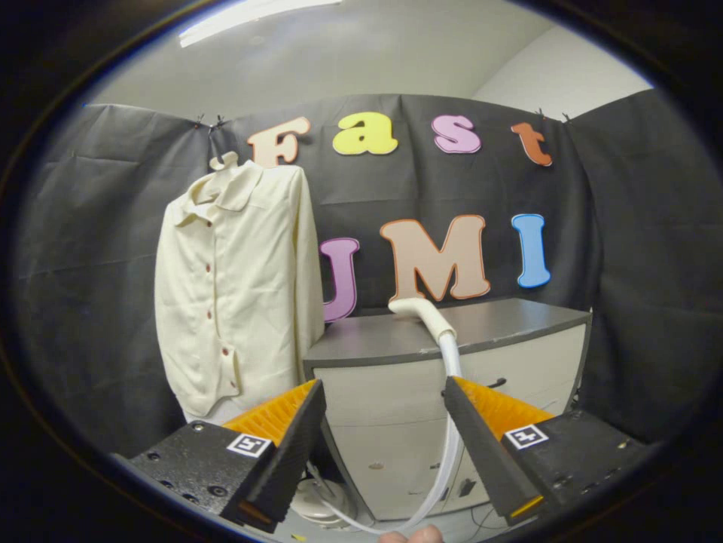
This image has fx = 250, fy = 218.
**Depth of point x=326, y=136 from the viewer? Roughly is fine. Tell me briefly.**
Looking through the camera, point x=326, y=136 is about 0.82 m away.

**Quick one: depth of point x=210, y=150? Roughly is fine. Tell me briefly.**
The camera is separated from point x=210, y=150 by 0.82 m.

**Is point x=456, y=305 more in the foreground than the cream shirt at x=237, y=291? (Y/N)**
N.

